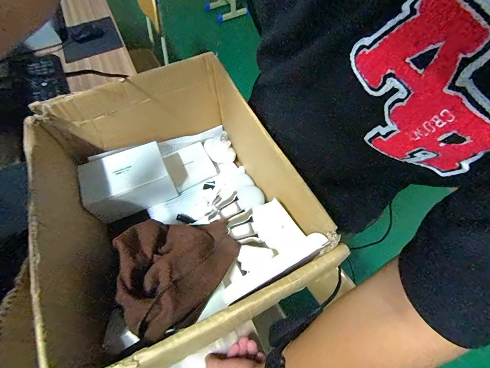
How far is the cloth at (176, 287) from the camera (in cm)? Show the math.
Edges: (113, 246), (240, 246)
Physical size ≈ 18.6 cm
Size in the image = 240 − 113 = 127 px
Focal length ≈ 250 px
Distance = focal length × physical size / size in the image = 250 × 18.6 / 127 = 36.6 cm
